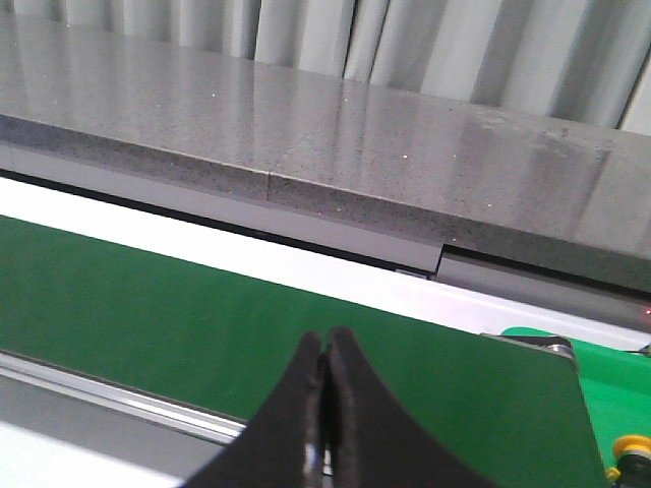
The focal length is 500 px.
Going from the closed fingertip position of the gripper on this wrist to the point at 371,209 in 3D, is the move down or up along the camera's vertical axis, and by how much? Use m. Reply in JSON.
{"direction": "up", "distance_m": 0.058}

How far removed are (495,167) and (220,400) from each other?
1.824ft

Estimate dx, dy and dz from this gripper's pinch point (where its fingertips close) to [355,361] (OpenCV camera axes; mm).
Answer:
(3, -7, -21)

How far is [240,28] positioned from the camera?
3.748 ft

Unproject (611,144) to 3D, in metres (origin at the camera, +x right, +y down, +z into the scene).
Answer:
(0.537, -0.162, 0.938)

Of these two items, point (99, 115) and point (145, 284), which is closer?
point (145, 284)

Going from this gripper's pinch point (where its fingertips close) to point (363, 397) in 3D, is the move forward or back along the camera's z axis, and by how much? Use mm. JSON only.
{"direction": "back", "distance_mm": 34}

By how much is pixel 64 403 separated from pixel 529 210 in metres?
0.521

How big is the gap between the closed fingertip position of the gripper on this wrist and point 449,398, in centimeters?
27.0

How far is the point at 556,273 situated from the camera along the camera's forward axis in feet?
1.954

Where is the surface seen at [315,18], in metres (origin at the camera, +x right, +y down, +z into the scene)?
(-0.014, -0.463, 1.092)

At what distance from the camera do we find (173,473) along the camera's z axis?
0.358 metres

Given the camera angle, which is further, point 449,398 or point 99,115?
point 99,115

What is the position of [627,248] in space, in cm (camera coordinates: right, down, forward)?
(33.2, 1.8, 55.0)

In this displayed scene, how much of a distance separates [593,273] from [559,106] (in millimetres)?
663

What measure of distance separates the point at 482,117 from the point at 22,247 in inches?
32.79

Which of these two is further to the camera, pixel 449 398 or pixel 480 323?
pixel 480 323

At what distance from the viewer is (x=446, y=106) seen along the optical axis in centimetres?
103.5

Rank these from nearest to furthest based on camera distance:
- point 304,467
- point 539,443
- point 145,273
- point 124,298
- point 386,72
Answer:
point 304,467 → point 539,443 → point 124,298 → point 145,273 → point 386,72

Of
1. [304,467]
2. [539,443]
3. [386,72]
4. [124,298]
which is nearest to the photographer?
[304,467]

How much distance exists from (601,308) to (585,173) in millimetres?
263

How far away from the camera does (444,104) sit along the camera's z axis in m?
1.043

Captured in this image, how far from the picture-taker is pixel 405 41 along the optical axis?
1.084m

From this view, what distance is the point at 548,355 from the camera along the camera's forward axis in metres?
0.411

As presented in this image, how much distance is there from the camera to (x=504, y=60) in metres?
1.084

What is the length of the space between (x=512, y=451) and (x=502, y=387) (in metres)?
0.057

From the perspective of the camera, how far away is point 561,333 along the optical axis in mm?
560
